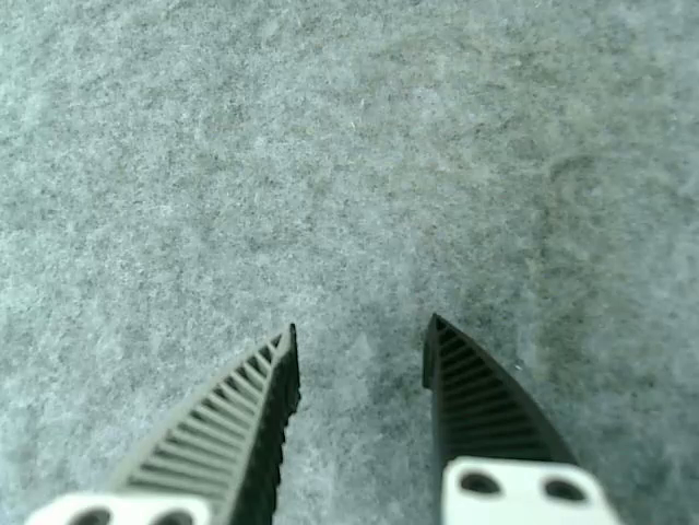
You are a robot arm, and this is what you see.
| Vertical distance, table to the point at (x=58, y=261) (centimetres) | 0.0 |
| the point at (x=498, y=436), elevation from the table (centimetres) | 4.1 |
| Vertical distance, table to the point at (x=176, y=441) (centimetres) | 5.2 |
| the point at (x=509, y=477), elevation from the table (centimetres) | 5.4 |
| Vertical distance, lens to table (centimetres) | 13.8 |
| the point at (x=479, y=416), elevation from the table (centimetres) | 3.7 |
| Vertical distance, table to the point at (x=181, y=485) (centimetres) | 6.1 |
